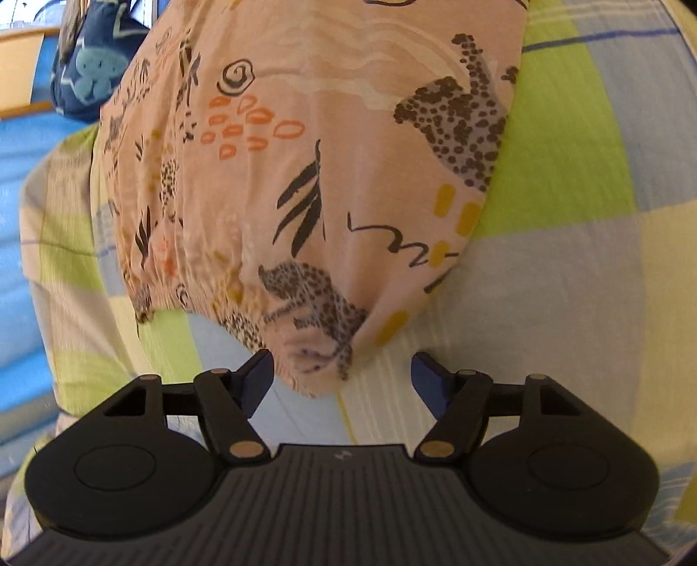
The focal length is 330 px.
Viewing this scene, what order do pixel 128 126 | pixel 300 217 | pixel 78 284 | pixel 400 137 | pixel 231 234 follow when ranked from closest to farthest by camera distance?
pixel 400 137 → pixel 300 217 → pixel 231 234 → pixel 128 126 → pixel 78 284

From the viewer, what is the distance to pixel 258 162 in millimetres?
185

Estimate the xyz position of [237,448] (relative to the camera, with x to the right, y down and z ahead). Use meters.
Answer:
(-0.022, 0.035, 0.061)

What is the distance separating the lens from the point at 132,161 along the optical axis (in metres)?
0.299

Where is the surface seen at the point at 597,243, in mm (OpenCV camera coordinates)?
(103, -16, 103)

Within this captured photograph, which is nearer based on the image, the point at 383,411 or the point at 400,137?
the point at 400,137

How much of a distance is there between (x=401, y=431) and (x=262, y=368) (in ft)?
0.310

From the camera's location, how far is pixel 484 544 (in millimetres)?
35

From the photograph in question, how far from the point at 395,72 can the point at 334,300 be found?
114 millimetres

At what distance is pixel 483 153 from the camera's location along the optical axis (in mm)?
119

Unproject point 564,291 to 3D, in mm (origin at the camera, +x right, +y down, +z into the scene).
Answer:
(93, 3, 116)

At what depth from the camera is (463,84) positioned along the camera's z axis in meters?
0.114

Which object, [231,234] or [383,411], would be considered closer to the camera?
[383,411]

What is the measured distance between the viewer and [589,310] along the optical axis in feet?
0.361

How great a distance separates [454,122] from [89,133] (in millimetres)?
720

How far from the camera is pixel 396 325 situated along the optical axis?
0.510ft

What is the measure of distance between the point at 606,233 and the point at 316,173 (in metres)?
0.139

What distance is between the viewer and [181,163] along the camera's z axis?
23.5 cm

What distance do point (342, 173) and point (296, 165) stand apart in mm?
33

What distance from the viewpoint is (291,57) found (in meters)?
0.156

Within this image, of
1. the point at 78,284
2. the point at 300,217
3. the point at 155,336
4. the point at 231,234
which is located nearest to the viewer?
the point at 300,217

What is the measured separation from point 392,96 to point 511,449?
137mm

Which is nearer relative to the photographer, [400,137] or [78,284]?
[400,137]
